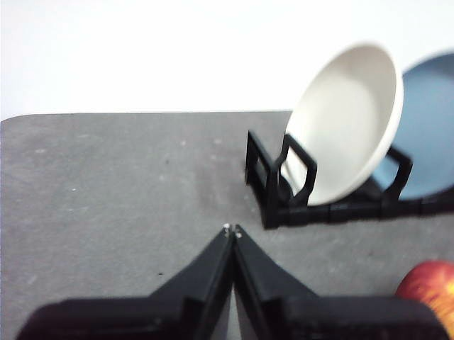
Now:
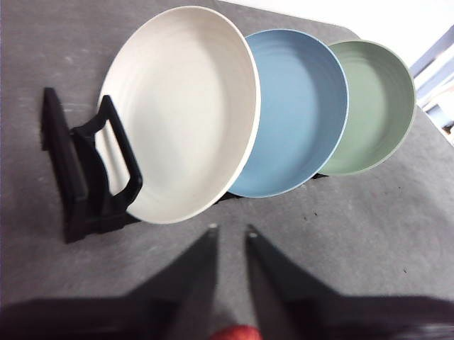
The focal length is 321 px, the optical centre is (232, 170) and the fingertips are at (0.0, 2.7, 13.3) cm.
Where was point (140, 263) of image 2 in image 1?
[324, 248]
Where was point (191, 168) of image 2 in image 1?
[354, 162]
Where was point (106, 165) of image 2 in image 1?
[289, 185]
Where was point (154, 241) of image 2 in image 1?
[335, 237]
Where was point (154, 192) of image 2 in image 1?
[329, 188]
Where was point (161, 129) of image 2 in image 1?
[329, 147]
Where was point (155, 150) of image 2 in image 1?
[326, 163]
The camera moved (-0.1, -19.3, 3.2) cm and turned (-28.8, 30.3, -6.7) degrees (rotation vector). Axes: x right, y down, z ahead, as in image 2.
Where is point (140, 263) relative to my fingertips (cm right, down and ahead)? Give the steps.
Same point in image 1: (324, 248)
Lens distortion: small
Without the rotation = (324, 248) rotated by (28.8, -30.3, 6.7) degrees = (147, 79)
Shift in y = 79 − 263 = -184 px
Pixels from centre = 79 − 170 = -91 px
Depth = (focal length × move down − pixels from centre × move ahead) ÷ shift = (321 × (-19.3) − (-91) × 3.2) ÷ (-184) = (-6195.3 − (-291.2)) ÷ (-184) = -5904.1 ÷ (-184) = 32.1 cm
Right of the camera = (x − centre x) × depth ÷ focal length = (140 − 232) × 32.1 ÷ 321 = -9.2 cm
Down from the camera = (y − centre y) × depth ÷ focal length = (263 − 170) × 32.1 ÷ 321 = 9.3 cm
From the fingertips = (right, down, depth) − fingertips = (-9.2, 9.3, 32.1) − (0.0, 2.7, 13.3) = (-9.2, 6.6, 18.8) cm
Would closing now pinch that exact spot? no
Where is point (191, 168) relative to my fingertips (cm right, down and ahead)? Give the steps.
Same point in image 1: (354, 162)
Lens distortion: small
Without the rotation = (354, 162) rotated by (28.8, -30.3, 6.7) degrees = (190, -9)
Shift in y = -9 − 168 = -177 px
Pixels from centre = -9 − 170 = -179 px
Depth = (focal length × move down − pixels from centre × move ahead) ÷ shift = (321 × (-19.3) − (-179) × 3.2) ÷ (-177) = (-6195.3 − (-572.8)) ÷ (-177) = -5622.5 ÷ (-177) = 31.8 cm
Right of the camera = (x − centre x) × depth ÷ focal length = (191 − 232) × 31.8 ÷ 321 = -4.1 cm
Down from the camera = (y − centre y) × depth ÷ focal length = (168 − 170) × 31.8 ÷ 321 = -0.2 cm
From the fingertips = (right, down, depth) − fingertips = (-4.1, -0.2, 31.8) − (0.0, 2.7, 13.3) = (-4.1, -2.9, 18.5) cm
Would closing now pinch that exact spot? no
